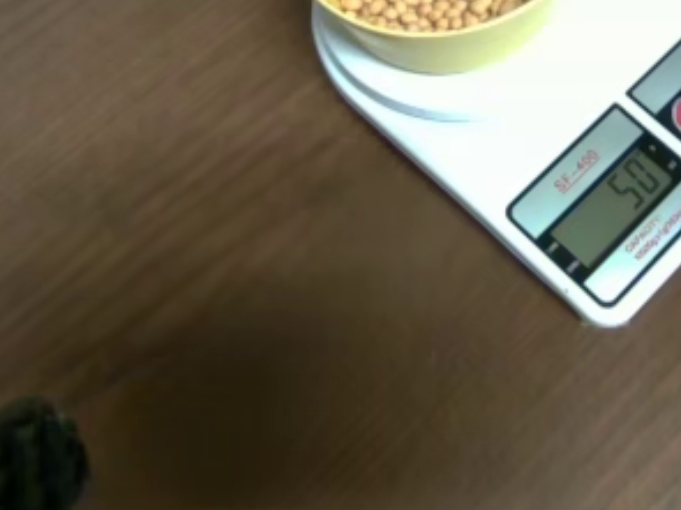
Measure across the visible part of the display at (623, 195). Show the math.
Physical span ≈ 5.0 cm
Endpoints: (570, 250), (656, 163)
Span in pixels = sqrt((656 - 570)^2 + (250 - 163)^2) = 122 px
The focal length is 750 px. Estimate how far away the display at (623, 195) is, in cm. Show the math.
Depth = focal length * physical span / span in pixels = 750 * 5.0 / 122 = 30.7 cm
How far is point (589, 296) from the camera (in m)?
0.281
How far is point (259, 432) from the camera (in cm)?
28.8
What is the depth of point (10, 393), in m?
0.306
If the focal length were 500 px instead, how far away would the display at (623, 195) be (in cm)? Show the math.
Depth = focal length * physical span / span in pixels = 500 * 5.0 / 122 = 20.5 cm
